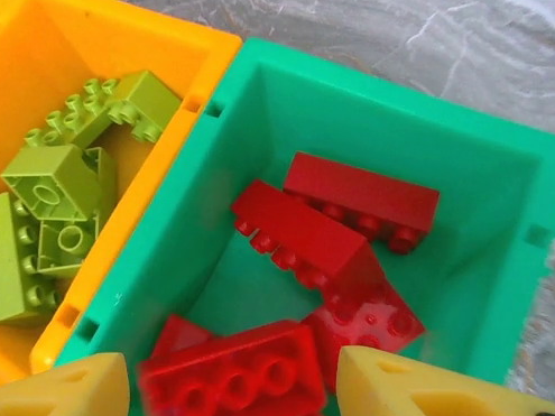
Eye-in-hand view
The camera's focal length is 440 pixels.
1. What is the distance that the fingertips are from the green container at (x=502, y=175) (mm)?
Approx. 115 mm.
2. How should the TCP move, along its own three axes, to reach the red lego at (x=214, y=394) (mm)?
5 mm left, 52 mm down, 39 mm forward.
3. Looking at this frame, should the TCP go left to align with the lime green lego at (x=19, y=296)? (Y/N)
Y.
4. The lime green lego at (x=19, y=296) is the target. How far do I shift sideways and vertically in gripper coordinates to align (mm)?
96 mm left, 52 mm down.
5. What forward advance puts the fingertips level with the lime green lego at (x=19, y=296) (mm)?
Approx. 94 mm.
